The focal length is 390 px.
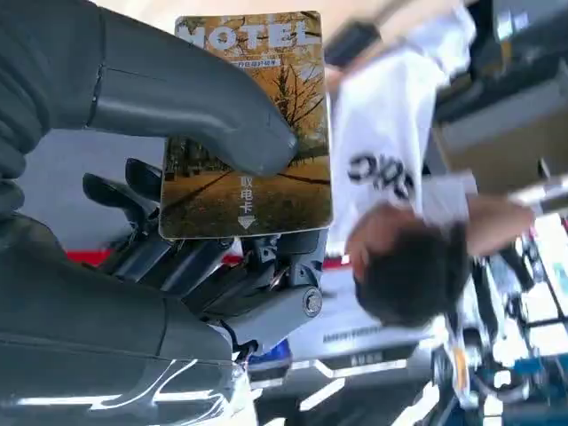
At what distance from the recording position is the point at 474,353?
5.455 ft

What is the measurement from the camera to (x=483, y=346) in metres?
1.602

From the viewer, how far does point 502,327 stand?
67.97 inches

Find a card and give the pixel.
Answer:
(288, 197)

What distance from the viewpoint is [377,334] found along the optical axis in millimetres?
6927
